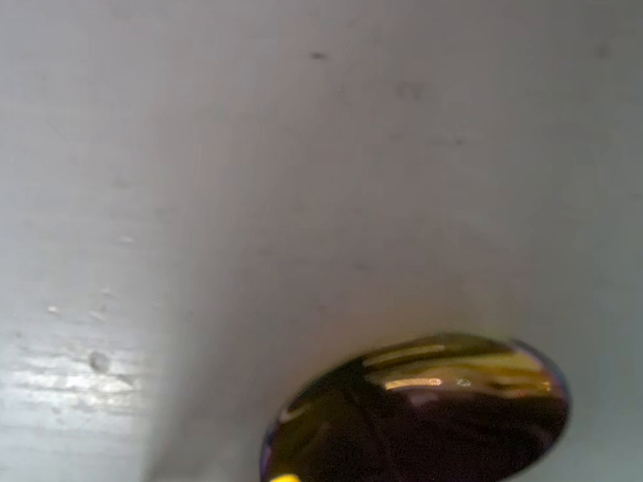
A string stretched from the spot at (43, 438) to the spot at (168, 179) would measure 0.054 m.
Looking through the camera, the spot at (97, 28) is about 0.060 m away.
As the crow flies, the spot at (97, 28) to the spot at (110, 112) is 0.010 m.
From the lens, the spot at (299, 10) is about 0.065 m away.
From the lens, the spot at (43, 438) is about 0.076 m away.
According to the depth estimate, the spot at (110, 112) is 0.063 m from the camera.
